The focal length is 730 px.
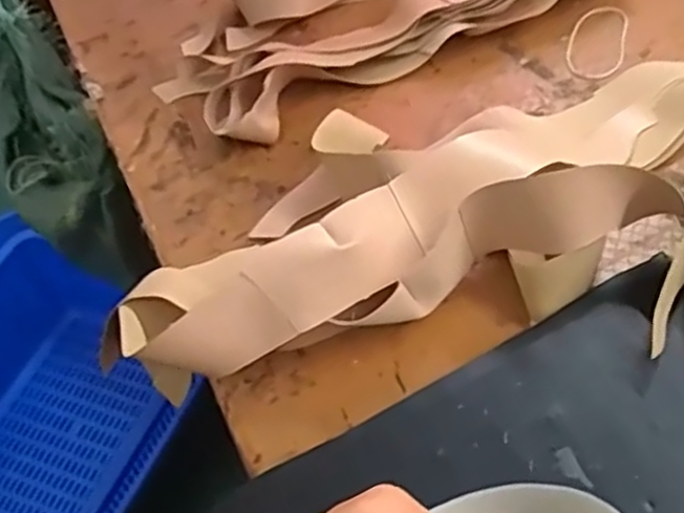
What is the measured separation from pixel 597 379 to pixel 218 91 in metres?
0.364

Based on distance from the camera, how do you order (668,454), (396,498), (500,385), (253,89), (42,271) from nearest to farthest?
(396,498) → (668,454) → (500,385) → (253,89) → (42,271)

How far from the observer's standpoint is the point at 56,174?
84.0 centimetres

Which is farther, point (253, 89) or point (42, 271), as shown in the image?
point (42, 271)

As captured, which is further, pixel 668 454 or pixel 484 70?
pixel 484 70

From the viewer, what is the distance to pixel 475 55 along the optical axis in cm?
60.7

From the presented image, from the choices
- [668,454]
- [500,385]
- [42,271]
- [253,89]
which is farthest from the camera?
[42,271]

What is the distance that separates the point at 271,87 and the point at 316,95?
0.043m

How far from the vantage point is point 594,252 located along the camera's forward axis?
0.429m

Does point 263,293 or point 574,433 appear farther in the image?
point 263,293

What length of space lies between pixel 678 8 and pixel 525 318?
0.341 meters

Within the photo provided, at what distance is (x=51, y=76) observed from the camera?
2.426 ft

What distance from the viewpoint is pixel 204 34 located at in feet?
2.196

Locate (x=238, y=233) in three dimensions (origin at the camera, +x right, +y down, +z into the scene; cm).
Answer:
(-7.0, -1.6, 53.7)

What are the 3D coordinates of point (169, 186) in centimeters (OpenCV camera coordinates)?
(-12.5, -5.2, 57.0)

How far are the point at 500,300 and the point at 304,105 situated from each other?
0.790 feet

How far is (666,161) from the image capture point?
50.7 cm

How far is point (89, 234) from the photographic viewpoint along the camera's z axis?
31.97 inches

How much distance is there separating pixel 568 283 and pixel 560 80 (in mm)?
213

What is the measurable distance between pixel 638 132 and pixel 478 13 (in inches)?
6.72

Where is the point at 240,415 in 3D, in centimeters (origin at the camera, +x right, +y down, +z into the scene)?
(-5.8, 9.6, 44.7)

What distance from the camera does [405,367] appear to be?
17.82 inches

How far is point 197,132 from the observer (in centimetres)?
60.1
